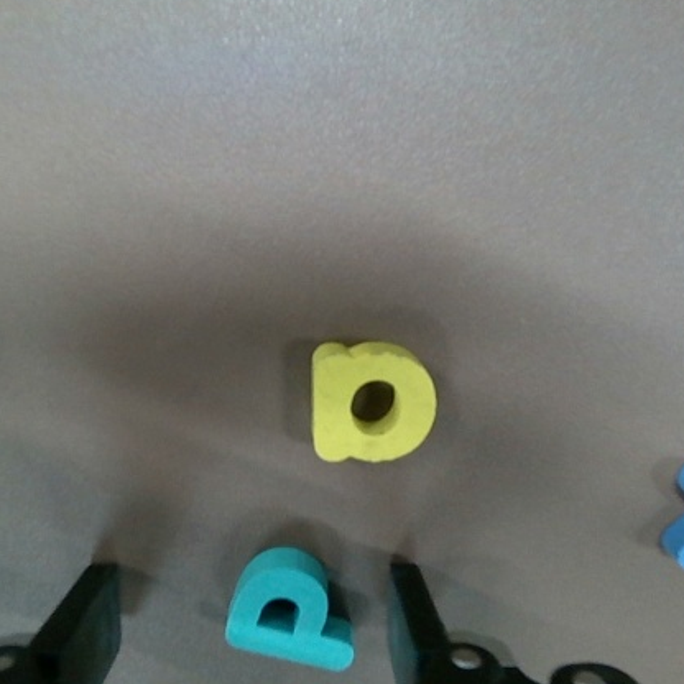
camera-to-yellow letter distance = 12.7 centimeters.
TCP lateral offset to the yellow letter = 2.7 centimeters right.
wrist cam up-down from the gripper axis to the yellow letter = 6.1 centimeters up.
